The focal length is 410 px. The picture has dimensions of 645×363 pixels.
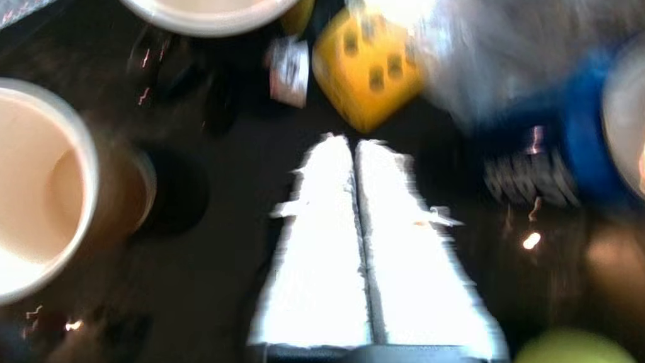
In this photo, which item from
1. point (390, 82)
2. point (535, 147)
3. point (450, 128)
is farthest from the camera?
point (450, 128)

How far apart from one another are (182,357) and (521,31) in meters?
0.28

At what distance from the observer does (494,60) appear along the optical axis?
23.5cm

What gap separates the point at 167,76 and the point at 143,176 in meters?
0.07

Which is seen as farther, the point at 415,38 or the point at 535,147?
the point at 415,38

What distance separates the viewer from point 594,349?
0.678 ft

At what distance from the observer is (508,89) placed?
9.28 inches

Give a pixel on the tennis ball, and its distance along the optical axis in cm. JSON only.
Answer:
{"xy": [574, 357], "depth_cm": 20.6}

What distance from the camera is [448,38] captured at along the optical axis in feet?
0.76

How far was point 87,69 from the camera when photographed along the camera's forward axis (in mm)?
255

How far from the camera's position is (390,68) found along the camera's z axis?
0.22 metres

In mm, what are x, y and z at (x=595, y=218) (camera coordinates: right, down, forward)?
(174, 24, 260)

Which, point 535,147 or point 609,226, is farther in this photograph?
point 609,226

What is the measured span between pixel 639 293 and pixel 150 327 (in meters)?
0.31

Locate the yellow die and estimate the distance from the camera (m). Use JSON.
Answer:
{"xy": [368, 67], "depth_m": 0.217}

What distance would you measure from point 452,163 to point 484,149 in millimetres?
32

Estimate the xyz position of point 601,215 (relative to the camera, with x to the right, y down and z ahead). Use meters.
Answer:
(0.178, 0.022, 0.260)

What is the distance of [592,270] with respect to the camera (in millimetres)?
258

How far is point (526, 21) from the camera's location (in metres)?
0.23
